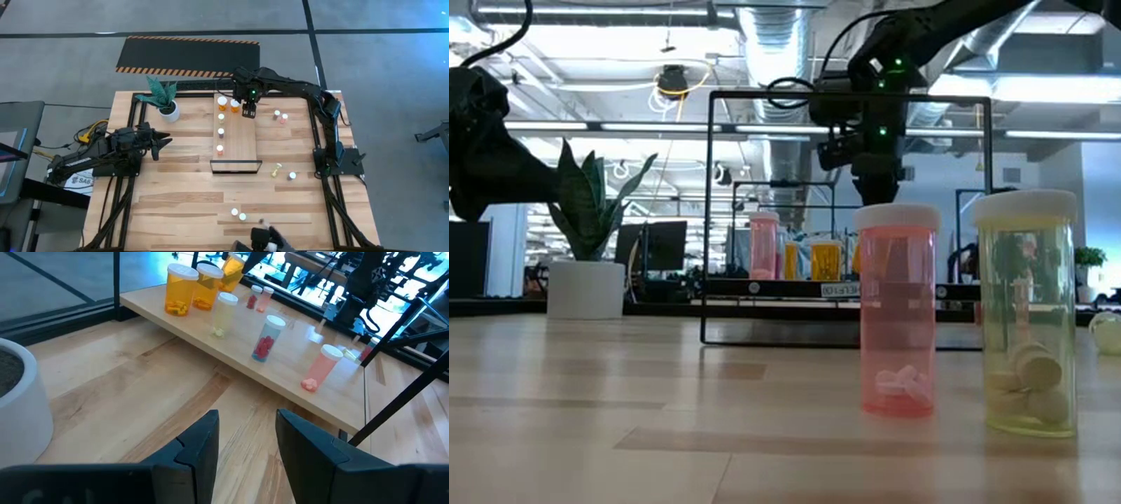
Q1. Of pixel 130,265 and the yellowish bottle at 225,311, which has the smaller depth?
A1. The yellowish bottle at 225,311.

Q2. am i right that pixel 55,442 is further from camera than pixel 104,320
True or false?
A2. False.

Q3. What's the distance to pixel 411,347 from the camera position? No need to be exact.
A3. 0.70 meters.

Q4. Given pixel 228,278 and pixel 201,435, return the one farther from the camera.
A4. Pixel 228,278.

